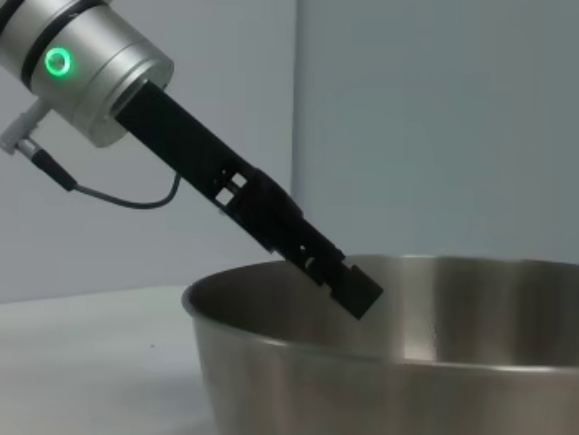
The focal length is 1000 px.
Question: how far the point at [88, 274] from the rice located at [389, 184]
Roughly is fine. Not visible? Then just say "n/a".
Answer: n/a

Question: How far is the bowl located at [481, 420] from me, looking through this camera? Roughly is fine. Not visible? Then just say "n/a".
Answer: I'd estimate 12 in.

